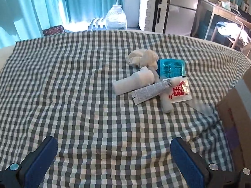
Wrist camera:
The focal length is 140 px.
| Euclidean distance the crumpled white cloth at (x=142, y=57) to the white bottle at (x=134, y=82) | 8 centimetres |
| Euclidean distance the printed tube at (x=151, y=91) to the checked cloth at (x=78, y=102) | 17 centimetres |
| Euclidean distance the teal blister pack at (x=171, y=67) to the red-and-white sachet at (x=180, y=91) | 7 centimetres |
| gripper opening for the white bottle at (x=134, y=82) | 3 centimetres |
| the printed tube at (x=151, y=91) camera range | 30 centimetres |
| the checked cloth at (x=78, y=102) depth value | 31 centimetres |
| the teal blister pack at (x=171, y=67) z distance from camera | 33 centimetres |
